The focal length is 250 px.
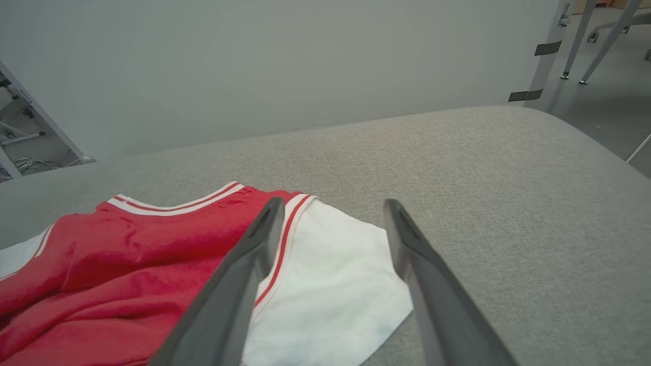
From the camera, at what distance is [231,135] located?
639 millimetres

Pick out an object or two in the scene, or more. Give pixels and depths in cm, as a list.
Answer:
- pale wall (254, 61): 51.3 cm

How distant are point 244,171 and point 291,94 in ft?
1.003

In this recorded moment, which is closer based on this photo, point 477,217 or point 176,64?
point 477,217

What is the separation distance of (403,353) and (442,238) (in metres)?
0.092

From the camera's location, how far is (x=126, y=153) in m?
0.705

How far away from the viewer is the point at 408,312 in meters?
0.163

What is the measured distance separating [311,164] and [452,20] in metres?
0.391

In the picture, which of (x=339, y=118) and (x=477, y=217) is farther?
(x=339, y=118)

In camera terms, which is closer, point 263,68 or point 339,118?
point 263,68

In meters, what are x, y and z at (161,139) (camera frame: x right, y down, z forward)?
(-0.440, -0.117, 0.664)

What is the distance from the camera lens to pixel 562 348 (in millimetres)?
138

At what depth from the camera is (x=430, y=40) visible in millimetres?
464

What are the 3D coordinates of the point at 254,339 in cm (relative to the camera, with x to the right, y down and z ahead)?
(-4.6, 10.3, 16.2)

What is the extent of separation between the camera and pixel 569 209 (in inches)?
8.20

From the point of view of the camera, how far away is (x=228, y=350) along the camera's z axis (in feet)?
0.184

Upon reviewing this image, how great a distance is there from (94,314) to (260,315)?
0.108 m

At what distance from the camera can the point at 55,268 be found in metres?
0.184
